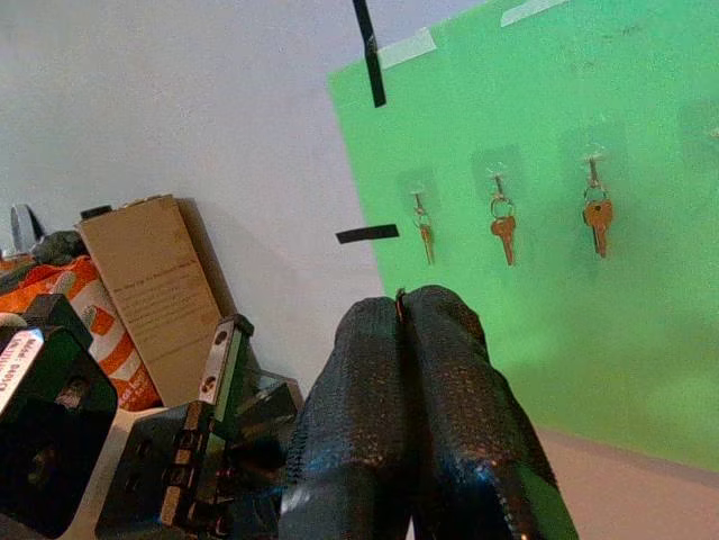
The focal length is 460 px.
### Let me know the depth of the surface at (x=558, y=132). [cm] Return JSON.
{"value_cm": 38.2}

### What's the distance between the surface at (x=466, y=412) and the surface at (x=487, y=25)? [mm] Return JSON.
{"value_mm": 410}

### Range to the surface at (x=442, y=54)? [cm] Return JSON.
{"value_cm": 42.6}

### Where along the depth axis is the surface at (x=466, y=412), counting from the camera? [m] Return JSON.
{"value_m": 0.061}

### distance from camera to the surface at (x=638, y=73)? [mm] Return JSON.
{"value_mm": 332}

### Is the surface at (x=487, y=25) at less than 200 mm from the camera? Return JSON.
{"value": false}

